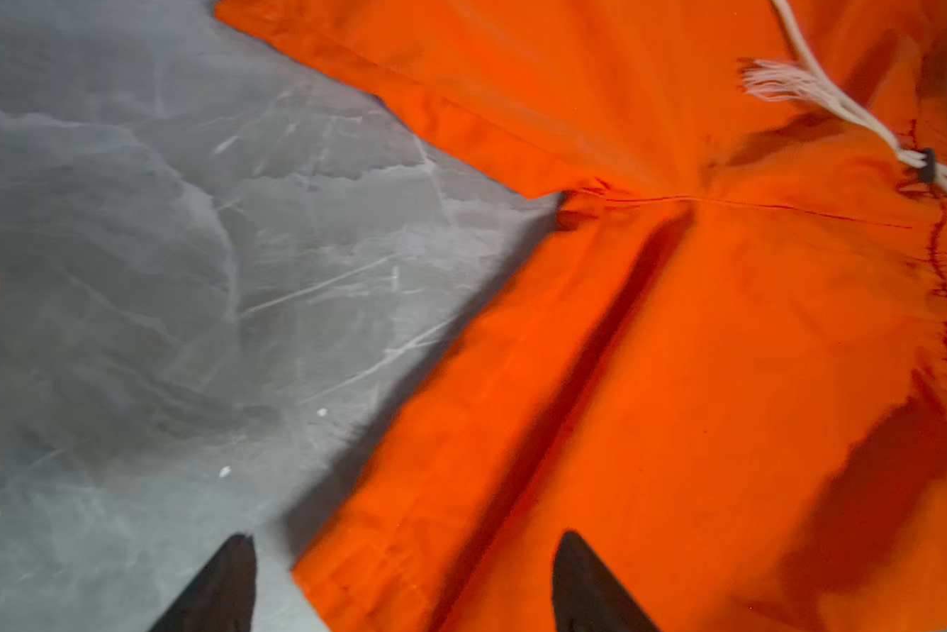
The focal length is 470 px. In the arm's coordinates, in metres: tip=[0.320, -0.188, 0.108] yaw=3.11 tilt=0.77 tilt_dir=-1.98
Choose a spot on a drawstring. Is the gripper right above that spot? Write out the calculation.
Drawstring: pixel (773, 81)
Going straight down, the gripper lands at: (317, 489)
Gap right in the picture ≈ 0.274 m
Gap up in the picture ≈ 0.215 m
Picture right, in the arm's axes = (cos(yaw), sin(yaw)) = (cos(3.11), sin(3.11)) = (-1.000, 0.032)
Picture up, in the arm's axes = (-sin(yaw), cos(yaw)) = (-0.032, -1.000)
Move = gap right * picture right + gap up * picture up = 0.274 * (-1.000, 0.032) + 0.215 * (-0.032, -1.000) = (-0.281, -0.206) m
Goal = tip + move = (0.320, -0.188) + (-0.281, -0.206) = (0.039, -0.394) m
Distance to move = sqrt((-0.281)^2 + (-0.206)^2) = 0.348 m
Lined up (within 0.02 m)? 0.348 >= 0.02, so no
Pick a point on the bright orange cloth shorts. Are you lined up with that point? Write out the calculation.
Bright orange cloth shorts: pixel (736, 385)
Going straight down, the gripper lands at: (317, 489)
Gap right in the picture ≈ 0.215 m
Gap up in the picture ≈ 0.038 m
Picture right, in the arm's axes = (cos(yaw), sin(yaw)) = (cos(3.11), sin(3.11)) = (-1.000, 0.032)
Picture up, in the arm's axes = (-sin(yaw), cos(yaw)) = (-0.032, -1.000)
Move = gap right * picture right + gap up * picture up = 0.215 * (-1.000, 0.032) + 0.038 * (-0.032, -1.000) = (-0.216, -0.031) m
Goal = tip + move = (0.320, -0.188) + (-0.216, -0.031) = (0.104, -0.219) m
Distance to move = sqrt((-0.216)^2 + (-0.031)^2) = 0.218 m
Lined up (within 0.02 m)? 0.218 >= 0.02, so no
